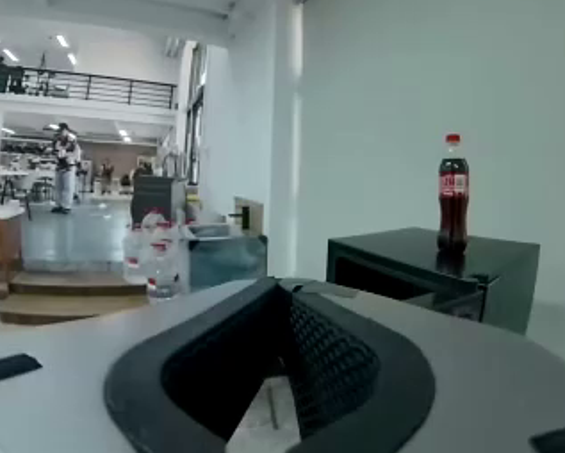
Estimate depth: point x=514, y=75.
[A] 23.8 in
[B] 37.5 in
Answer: [A] 23.8 in
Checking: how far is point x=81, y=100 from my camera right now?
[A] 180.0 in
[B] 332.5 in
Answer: [A] 180.0 in
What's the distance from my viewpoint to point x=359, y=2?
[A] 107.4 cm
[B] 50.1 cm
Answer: [A] 107.4 cm
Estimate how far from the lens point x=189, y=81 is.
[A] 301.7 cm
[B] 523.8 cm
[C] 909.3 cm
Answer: [B] 523.8 cm
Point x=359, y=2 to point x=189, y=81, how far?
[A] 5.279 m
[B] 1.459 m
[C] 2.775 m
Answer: [A] 5.279 m
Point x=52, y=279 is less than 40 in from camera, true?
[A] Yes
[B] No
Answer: [B] No
